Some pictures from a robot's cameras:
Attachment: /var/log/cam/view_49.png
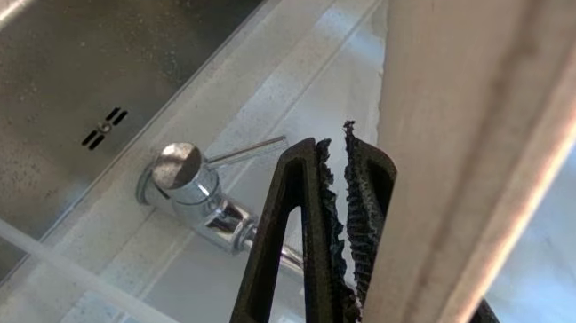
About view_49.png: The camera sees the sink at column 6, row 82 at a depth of 549 mm.
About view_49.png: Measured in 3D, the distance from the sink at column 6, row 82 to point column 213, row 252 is 261 mm.
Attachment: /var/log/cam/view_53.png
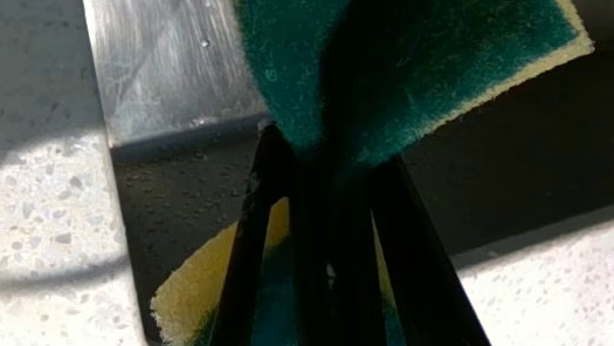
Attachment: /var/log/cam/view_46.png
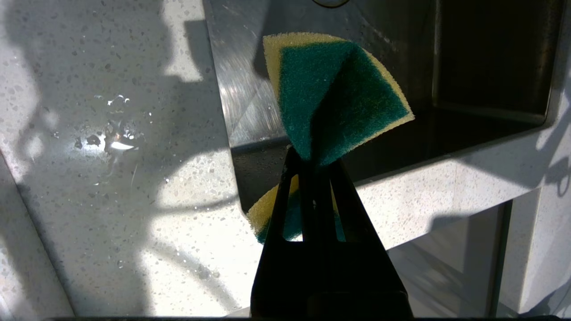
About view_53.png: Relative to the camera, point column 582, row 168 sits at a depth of 411 mm.
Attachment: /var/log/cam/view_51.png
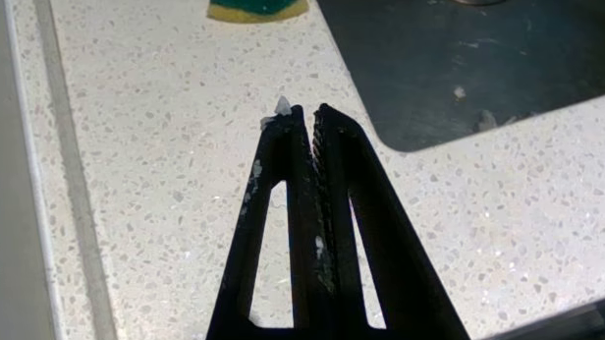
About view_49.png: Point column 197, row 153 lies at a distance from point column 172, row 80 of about 101 mm.
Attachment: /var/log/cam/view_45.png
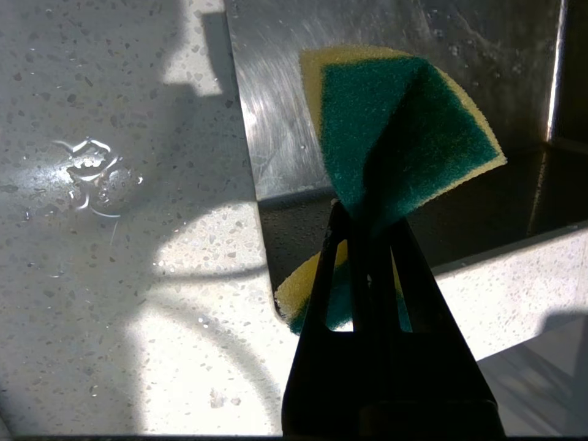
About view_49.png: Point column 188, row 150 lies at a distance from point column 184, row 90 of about 83 mm.
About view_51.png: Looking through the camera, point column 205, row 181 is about 327 mm away.
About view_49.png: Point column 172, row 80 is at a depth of 571 mm.
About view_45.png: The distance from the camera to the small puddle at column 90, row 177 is 205 mm.
